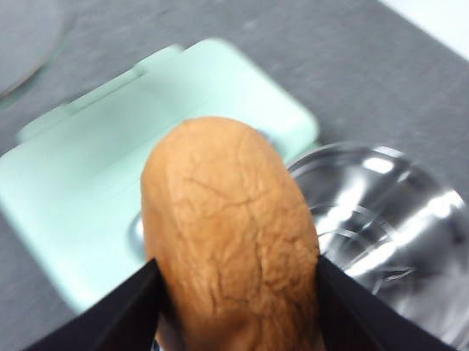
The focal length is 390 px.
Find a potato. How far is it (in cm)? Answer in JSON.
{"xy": [230, 249], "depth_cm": 10.1}
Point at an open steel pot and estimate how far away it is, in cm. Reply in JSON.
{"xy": [392, 226], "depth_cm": 30.4}
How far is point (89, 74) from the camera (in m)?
0.484
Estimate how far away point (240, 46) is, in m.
0.532
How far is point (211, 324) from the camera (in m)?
0.100
